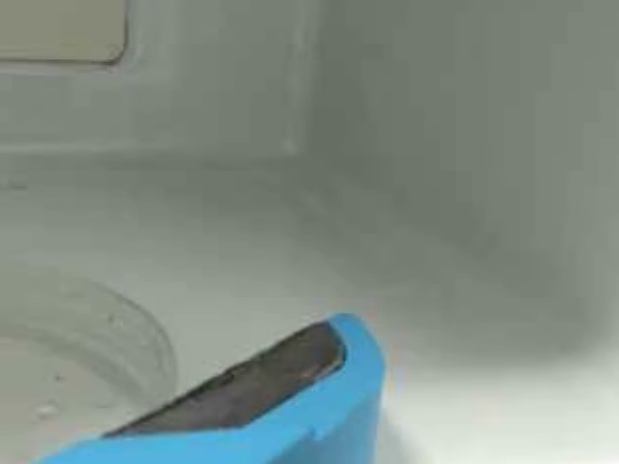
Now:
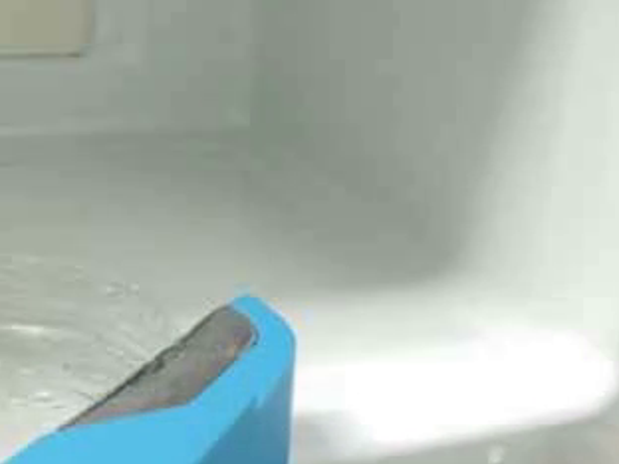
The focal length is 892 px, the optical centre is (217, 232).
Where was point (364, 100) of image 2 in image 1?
[463, 109]
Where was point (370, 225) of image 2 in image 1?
[469, 268]
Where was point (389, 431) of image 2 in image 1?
out of view
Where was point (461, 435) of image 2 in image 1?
out of view
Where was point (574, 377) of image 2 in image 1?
out of view
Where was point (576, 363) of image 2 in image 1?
out of view
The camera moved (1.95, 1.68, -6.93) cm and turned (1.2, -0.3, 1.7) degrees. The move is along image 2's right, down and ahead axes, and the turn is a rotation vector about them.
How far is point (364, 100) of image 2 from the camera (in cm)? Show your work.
Match in image 1: (463, 109)
Lens distortion: small
Corrected for the turn = (463, 109) rotated by (-1.2, 0.3, -1.7) degrees = (464, 121)
Shift in x = 464 − 364 = 100 px
Pixels from centre = 464 − 217 = 247 px
Depth = (focal length × move right − pixels from centre × move ahead) ÷ shift = (892 × 1.95 − 247 × (-6.93)) ÷ 100 = (1739.4 − (-1711.71)) ÷ 100 = 3451.11 ÷ 100 = 34.5 cm
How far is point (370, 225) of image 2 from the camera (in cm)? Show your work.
Match in image 1: (469, 268)
Lens distortion: small
Corrected for the turn = (469, 268) rotated by (-1.2, 0.3, -1.7) degrees = (476, 279)
Shift in x = 476 − 370 = 106 px
Pixels from centre = 476 − 217 = 259 px
Depth = (focal length × move right − pixels from centre × move ahead) ÷ shift = (892 × 1.95 − 259 × (-6.93)) ÷ 106 = (1739.4 − (-1794.87)) ÷ 106 = 3534.27 ÷ 106 = 33.3 cm
